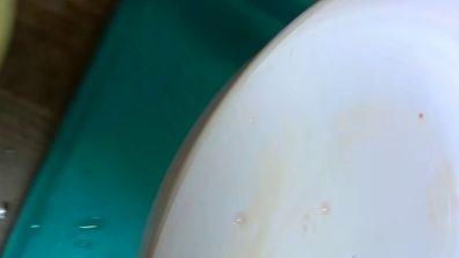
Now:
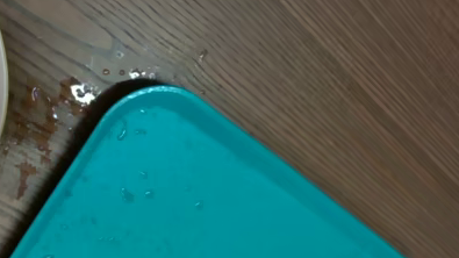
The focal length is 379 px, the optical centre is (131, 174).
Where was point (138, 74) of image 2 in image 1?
out of view
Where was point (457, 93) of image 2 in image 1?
out of view
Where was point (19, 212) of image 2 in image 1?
[47, 119]
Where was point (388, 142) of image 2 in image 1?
out of view
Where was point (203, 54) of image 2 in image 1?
out of view
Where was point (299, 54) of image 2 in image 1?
out of view
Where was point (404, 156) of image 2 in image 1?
out of view
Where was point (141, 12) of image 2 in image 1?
out of view
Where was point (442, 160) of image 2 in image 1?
out of view
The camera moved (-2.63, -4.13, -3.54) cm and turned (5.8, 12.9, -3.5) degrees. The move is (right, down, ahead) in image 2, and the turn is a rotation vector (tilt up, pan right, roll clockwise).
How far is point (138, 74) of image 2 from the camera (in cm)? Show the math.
Same point in image 1: out of view, so can't triangulate
Depth ≈ 25.1 cm
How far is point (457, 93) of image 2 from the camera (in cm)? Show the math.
Same point in image 1: out of view, so can't triangulate
Depth ≈ 35.0 cm
